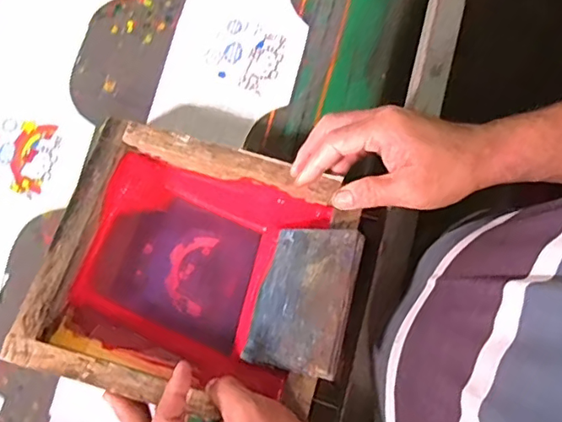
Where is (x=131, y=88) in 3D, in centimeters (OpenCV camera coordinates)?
(-15.9, -13.0, 57.4)

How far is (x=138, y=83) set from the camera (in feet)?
1.893

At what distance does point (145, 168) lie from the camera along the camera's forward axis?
20.89 inches

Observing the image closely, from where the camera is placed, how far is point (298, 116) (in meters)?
0.563

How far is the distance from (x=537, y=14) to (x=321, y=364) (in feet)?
6.082

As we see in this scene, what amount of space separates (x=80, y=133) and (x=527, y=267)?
1.432 feet

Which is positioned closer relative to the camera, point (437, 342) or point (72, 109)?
point (437, 342)

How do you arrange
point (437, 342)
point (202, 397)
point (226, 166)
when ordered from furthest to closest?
point (226, 166) > point (202, 397) > point (437, 342)

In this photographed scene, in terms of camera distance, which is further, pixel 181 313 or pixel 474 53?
pixel 474 53

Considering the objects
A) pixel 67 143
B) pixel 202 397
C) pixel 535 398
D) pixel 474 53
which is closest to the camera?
pixel 535 398

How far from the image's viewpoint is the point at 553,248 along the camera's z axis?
339mm

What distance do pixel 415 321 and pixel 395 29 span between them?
0.330m

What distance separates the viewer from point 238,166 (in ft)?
1.641

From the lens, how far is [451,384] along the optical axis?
35.1 centimetres

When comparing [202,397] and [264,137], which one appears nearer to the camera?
[202,397]

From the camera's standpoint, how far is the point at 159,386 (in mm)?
443

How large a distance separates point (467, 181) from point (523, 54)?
1825 millimetres

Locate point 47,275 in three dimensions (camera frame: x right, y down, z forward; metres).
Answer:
(-0.201, 0.056, 0.459)

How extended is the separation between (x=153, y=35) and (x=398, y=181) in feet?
1.078

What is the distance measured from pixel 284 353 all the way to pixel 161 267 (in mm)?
149

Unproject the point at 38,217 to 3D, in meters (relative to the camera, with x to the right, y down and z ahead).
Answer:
(-0.244, 0.006, 0.539)

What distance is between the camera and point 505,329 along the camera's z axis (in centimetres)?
33.0

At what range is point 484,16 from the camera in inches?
77.23
